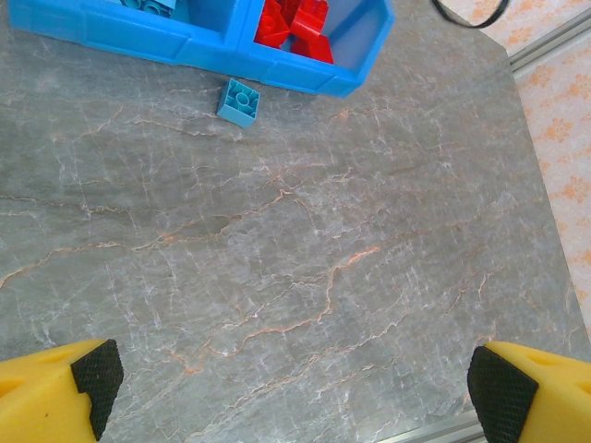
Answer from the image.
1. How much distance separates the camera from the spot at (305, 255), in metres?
Approx. 0.356 metres.
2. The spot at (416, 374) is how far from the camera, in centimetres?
Approx. 39.6 centimetres.
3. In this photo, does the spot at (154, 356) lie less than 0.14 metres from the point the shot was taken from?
No.
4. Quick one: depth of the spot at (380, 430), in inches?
Approx. 13.8 inches.
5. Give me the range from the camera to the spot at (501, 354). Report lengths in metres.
Approx. 0.081 metres.
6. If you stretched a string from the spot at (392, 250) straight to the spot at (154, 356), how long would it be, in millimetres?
Approx. 284 millimetres.
